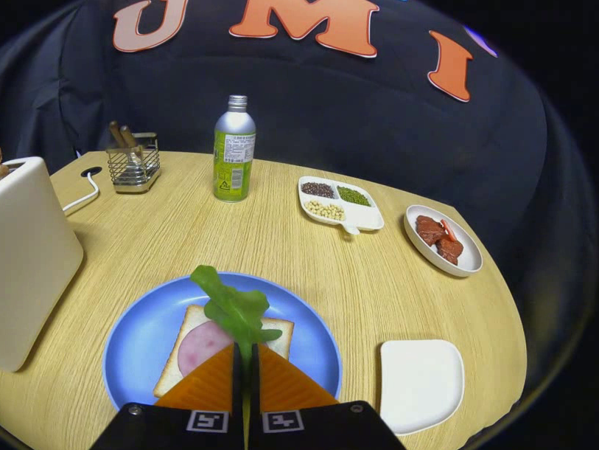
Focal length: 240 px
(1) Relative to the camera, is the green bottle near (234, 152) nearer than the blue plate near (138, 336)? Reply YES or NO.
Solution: NO
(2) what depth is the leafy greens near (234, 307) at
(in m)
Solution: 0.152 m
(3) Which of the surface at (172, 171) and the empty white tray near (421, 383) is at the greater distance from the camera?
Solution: the surface at (172, 171)
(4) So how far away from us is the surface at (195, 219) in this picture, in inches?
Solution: 13.4 in
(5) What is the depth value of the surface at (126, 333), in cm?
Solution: 14.1 cm
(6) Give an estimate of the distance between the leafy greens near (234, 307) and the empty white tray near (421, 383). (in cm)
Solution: 23.1 cm
